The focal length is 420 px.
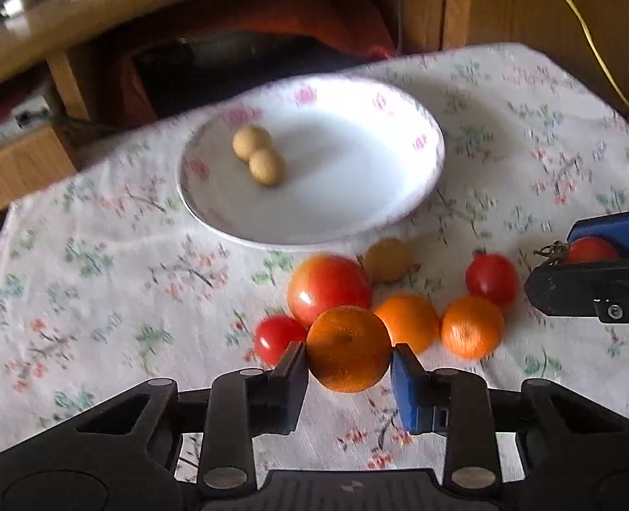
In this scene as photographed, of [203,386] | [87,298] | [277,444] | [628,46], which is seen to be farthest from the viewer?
[628,46]

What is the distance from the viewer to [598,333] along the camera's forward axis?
204 millimetres

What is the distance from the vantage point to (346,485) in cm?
5.6

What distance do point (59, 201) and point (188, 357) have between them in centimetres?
21.4

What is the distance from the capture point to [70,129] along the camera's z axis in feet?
1.163

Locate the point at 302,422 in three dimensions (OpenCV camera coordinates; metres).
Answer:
(-0.007, 0.085, 0.202)

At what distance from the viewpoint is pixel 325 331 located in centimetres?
14.6

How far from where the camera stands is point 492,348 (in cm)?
19.4

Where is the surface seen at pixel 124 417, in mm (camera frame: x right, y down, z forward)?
(-43, 36, 82)

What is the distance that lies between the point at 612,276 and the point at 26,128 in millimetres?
440

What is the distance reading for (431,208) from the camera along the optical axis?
27.3cm

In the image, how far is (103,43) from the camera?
1.265ft

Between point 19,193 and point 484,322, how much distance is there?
40.7cm

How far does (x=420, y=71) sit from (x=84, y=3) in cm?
32.8

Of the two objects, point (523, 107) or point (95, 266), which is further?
point (523, 107)

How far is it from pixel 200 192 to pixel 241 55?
0.251 metres

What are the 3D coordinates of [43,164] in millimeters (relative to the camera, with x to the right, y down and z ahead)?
(-252, -83, 323)

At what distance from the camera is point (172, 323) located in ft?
0.794

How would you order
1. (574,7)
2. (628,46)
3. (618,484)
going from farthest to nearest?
(628,46) > (574,7) > (618,484)

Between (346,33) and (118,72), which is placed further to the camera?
(346,33)

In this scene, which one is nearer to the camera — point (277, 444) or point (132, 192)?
point (277, 444)

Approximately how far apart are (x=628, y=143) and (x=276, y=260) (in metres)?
0.313

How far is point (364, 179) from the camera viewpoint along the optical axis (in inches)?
11.49
